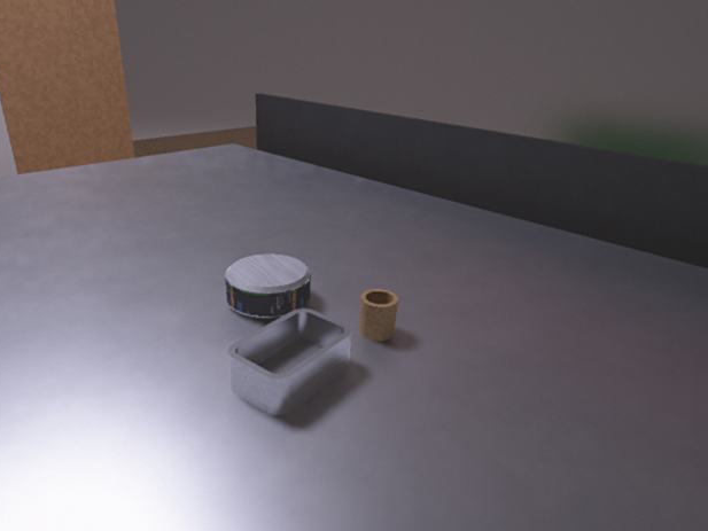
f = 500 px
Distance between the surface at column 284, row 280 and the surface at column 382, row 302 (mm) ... 97
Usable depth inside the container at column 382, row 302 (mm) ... 27
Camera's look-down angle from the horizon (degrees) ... 24
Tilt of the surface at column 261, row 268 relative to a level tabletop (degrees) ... 0
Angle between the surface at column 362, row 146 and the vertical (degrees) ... 0
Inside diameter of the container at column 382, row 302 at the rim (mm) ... 26
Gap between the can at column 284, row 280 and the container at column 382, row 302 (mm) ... 61
